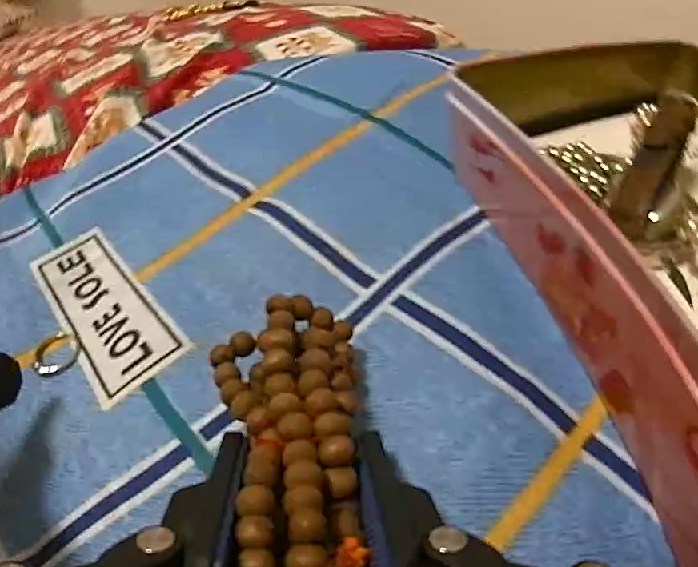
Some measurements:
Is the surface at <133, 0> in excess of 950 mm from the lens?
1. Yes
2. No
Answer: 1. Yes
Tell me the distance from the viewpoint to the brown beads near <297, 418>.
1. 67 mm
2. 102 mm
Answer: 2. 102 mm
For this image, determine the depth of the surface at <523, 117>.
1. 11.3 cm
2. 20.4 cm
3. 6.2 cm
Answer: 2. 20.4 cm
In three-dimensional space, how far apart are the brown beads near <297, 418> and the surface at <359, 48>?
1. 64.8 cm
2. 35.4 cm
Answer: 2. 35.4 cm
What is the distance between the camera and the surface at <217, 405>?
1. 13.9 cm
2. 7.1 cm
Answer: 1. 13.9 cm
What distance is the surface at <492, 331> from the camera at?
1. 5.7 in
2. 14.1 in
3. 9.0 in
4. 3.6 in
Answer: 1. 5.7 in
